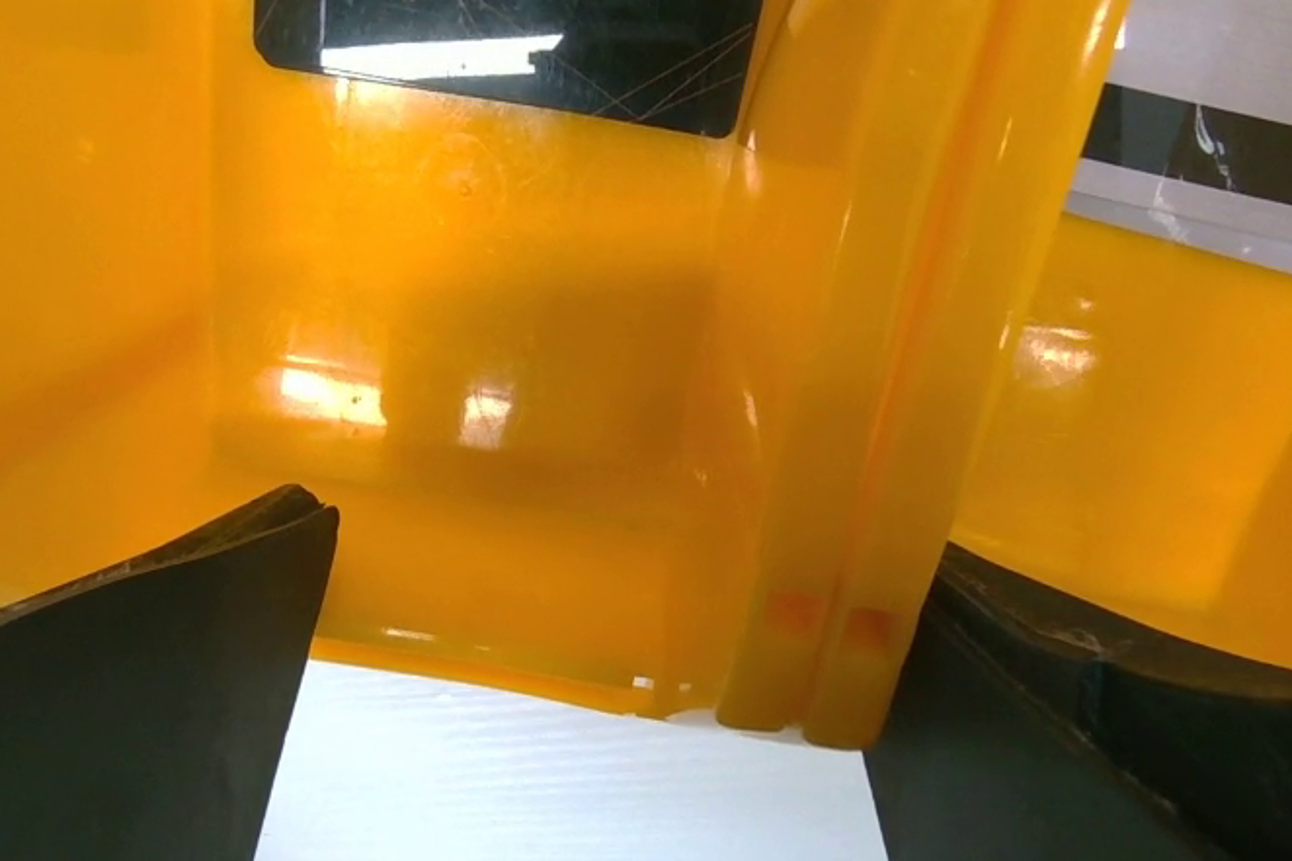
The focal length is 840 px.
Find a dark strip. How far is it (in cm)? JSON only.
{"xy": [1158, 135], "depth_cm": 15.4}
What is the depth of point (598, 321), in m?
0.17
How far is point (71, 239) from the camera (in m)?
0.14
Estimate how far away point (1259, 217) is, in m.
0.16
